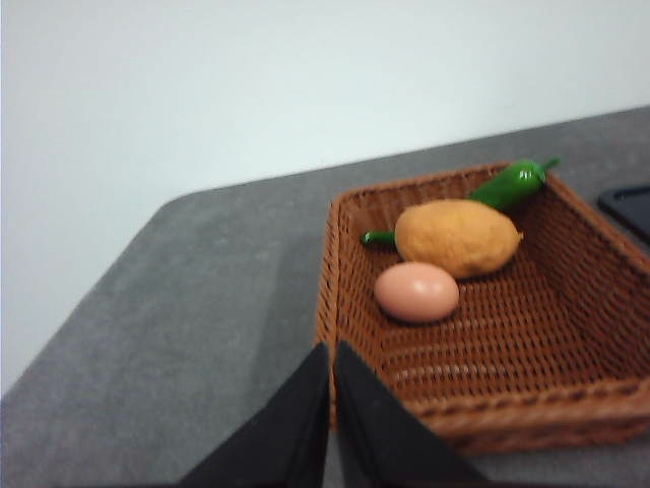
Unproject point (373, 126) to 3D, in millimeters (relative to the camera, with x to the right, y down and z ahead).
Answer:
(62, -181, 706)

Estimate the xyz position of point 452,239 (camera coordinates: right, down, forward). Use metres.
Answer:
(0.089, -0.004, 0.341)

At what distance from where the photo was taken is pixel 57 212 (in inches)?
28.70

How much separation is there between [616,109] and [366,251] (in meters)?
0.54

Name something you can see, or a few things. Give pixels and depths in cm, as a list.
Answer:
- orange fruit (457, 237): 34.0 cm
- egg (416, 291): 31.4 cm
- green pepper (510, 183): 38.6 cm

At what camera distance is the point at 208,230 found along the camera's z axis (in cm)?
59.5

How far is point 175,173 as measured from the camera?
2.376 feet

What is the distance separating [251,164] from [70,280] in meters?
0.36

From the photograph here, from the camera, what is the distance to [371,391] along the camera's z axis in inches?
3.68

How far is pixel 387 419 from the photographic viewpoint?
83 millimetres

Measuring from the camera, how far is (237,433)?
3.14 inches

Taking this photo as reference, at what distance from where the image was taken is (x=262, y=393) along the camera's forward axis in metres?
0.32

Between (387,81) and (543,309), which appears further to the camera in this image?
(387,81)

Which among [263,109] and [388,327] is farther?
[263,109]

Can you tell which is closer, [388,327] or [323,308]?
[323,308]

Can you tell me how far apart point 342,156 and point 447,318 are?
0.44 meters

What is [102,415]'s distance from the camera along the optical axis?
329 mm

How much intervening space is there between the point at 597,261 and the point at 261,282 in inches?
11.31
